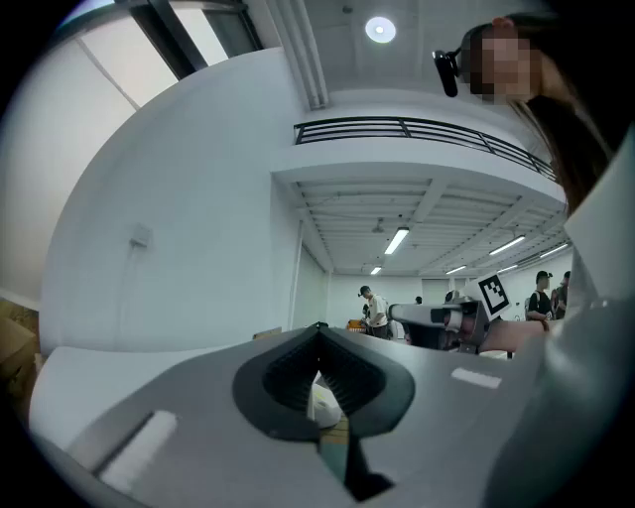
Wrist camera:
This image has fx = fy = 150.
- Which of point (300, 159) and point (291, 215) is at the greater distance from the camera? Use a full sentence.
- Of point (300, 159) and point (291, 215), the one with the larger depth is point (291, 215).
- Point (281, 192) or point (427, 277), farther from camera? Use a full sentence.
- Between point (281, 192) and point (427, 277), the greater distance from the camera belongs to point (427, 277).
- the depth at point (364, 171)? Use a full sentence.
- The camera is separated from point (364, 171) by 4.7 feet.
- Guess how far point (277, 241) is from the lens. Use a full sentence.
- In this image, the depth of point (277, 241) is roughly 5.9 feet.
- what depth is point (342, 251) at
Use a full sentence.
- Point (342, 251) lies at roughly 14.6 feet from the camera.
